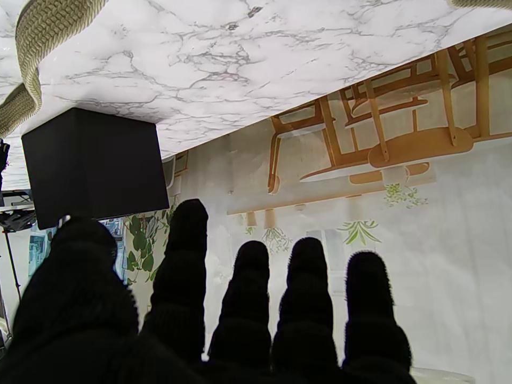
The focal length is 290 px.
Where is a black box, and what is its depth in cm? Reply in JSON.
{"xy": [93, 151], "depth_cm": 39.0}
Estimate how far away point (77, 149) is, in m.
0.38
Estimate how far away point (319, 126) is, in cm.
68.4
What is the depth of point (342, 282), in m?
0.64
